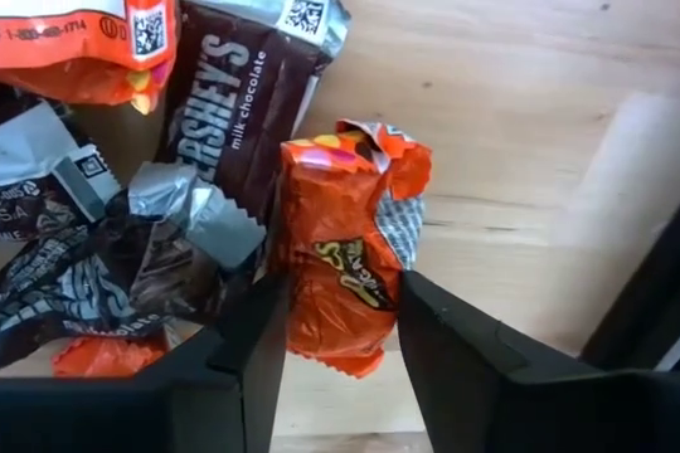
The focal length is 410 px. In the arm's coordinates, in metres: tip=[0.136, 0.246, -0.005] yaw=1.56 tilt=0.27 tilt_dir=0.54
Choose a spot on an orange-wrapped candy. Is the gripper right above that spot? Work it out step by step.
Orange-wrapped candy: at (345, 272)
Going straight down, the gripper lands at: (352, 294)
Error right in the picture ~ -0.004 m
Error up in the picture ~ 0.015 m
Picture right, in the arm's axes = (cos(yaw), sin(yaw)) = (cos(1.56), sin(1.56)) = (0.011, 1.000)
Picture up, in the arm's axes = (-sin(yaw), cos(yaw)) = (-1.000, 0.011)
Move = error right * picture right + error up * picture up = -0.004 * (0.011, 1.000) + 0.015 * (-1.000, 0.011) = (-0.015, -0.004) m
Target = tip + move = (0.136, 0.246) + (-0.015, -0.004) = (0.121, 0.242) m
Distance to move = sqrt((-0.015)**2 + (-0.004)**2) = 0.016 m
Lined up (within 0.02 m)? 0.016 < 0.02, so yes
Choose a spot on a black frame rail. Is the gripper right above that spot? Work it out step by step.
Black frame rail: at (666, 313)
Going straight down, the gripper lands at: (352, 294)
Error right in the picture ~ 0.103 m
Error up in the picture ~ -0.020 m
Picture right, in the arm's axes = (cos(yaw), sin(yaw)) = (cos(1.56), sin(1.56)) = (0.011, 1.000)
Picture up, in the arm's axes = (-sin(yaw), cos(yaw)) = (-1.000, 0.011)
Move = error right * picture right + error up * picture up = 0.103 * (0.011, 1.000) + (-0.020) * (-1.000, 0.011) = (0.021, 0.103) m
Target = tip + move = (0.136, 0.246) + (0.021, 0.103) = (0.157, 0.349) m
Distance to move = sqrt(0.021**2 + 0.103**2) = 0.105 m
Lined up (within 0.02 m)? 0.105 >= 0.02, so no
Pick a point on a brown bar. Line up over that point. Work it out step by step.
Brown bar: at (239, 87)
Going straight down, the gripper lands at: (352, 294)
Error right in the picture ~ -0.024 m
Error up in the picture ~ 0.056 m
Picture right, in the arm's axes = (cos(yaw), sin(yaw)) = (cos(1.56), sin(1.56)) = (0.011, 1.000)
Picture up, in the arm's axes = (-sin(yaw), cos(yaw)) = (-1.000, 0.011)
Move = error right * picture right + error up * picture up = -0.024 * (0.011, 1.000) + 0.056 * (-1.000, 0.011) = (-0.056, -0.023) m
Target = tip + move = (0.136, 0.246) + (-0.056, -0.023) = (0.080, 0.223) m
Distance to move = sqrt((-0.056)**2 + (-0.023)**2) = 0.061 m
Already lined up (within 0.02 m)? 0.061 >= 0.02, so no
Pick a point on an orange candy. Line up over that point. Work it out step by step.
Orange candy: at (301, 313)
Going straight down, the gripper lands at: (352, 294)
Error right in the picture ~ -0.014 m
Error up in the picture ~ 0.004 m
Picture right, in the arm's axes = (cos(yaw), sin(yaw)) = (cos(1.56), sin(1.56)) = (0.011, 1.000)
Picture up, in the arm's axes = (-sin(yaw), cos(yaw)) = (-1.000, 0.011)
Move = error right * picture right + error up * picture up = -0.014 * (0.011, 1.000) + 0.004 * (-1.000, 0.011) = (-0.004, -0.014) m
Target = tip + move = (0.136, 0.246) + (-0.004, -0.014) = (0.132, 0.232) m
Distance to move = sqrt((-0.004)**2 + (-0.014)**2) = 0.015 m
Already lined up (within 0.02 m)? 0.015 < 0.02, so yes
